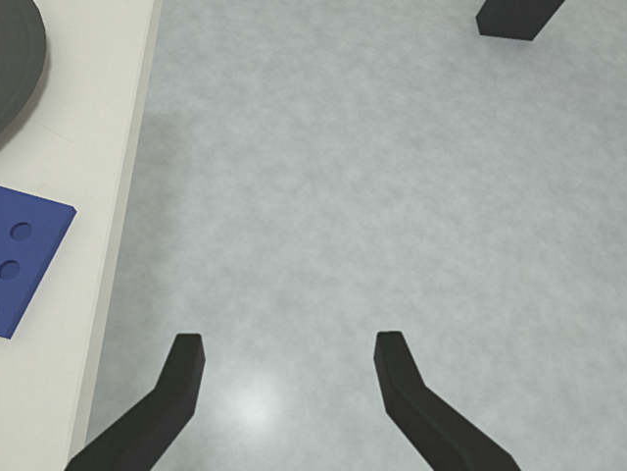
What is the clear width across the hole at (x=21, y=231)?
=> Approx. 1.3 centimetres.
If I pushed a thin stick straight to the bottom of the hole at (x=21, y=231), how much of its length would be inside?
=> Approx. 0.4 centimetres.
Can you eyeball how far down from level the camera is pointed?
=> Approx. 64 deg.
